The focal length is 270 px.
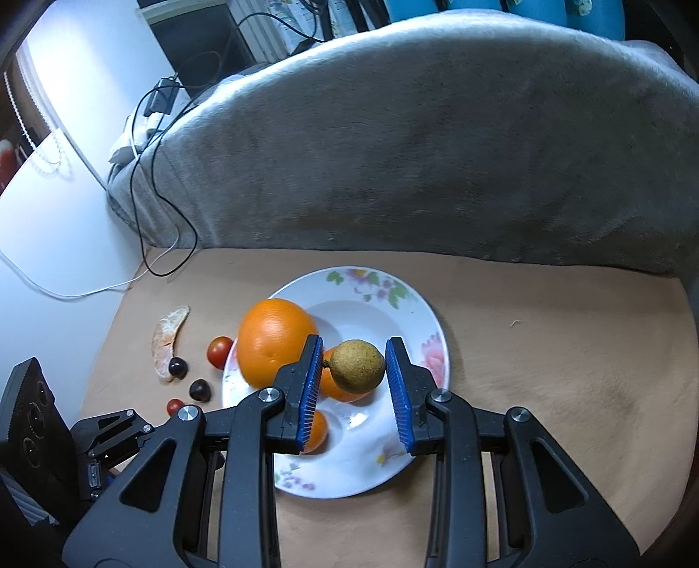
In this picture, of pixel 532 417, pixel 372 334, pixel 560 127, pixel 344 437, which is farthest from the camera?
pixel 372 334

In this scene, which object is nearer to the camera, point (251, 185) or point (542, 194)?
point (542, 194)

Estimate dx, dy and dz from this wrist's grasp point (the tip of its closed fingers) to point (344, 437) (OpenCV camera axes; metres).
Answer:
(-0.006, 0.075, 0.033)

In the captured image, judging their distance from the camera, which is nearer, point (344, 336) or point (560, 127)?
point (560, 127)

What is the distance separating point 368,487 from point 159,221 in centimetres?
47.2

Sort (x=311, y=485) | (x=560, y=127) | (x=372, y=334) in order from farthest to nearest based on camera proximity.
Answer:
(x=372, y=334) → (x=311, y=485) → (x=560, y=127)

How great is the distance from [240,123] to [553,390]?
30.0 cm

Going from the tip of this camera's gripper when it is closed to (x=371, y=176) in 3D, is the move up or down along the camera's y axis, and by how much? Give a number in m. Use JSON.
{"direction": "up", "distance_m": 0.108}

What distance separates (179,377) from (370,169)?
0.953 ft

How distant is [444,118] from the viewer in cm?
12.9

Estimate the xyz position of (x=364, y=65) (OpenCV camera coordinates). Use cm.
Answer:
(0.7, -11.7, 11.7)

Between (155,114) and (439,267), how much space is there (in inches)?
17.39

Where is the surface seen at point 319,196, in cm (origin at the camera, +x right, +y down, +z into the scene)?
(-2.7, -6.7, 22.0)

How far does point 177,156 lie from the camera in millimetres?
222

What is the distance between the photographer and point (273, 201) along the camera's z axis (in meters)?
0.243

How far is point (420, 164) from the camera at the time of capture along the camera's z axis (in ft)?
0.533

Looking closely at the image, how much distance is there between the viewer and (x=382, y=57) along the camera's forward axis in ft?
0.360

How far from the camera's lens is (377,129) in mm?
151

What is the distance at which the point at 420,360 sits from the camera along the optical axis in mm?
165

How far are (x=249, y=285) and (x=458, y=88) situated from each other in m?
0.280

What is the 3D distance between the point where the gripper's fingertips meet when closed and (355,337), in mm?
82

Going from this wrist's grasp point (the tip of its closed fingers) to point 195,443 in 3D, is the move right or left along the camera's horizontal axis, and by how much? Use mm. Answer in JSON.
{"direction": "left", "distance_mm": 43}

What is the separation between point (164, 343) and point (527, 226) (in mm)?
397

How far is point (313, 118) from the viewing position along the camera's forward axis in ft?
0.513

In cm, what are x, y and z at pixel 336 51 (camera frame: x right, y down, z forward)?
(-0.9, -13.1, 11.7)

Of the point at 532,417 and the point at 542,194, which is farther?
the point at 542,194

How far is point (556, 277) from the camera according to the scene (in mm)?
178
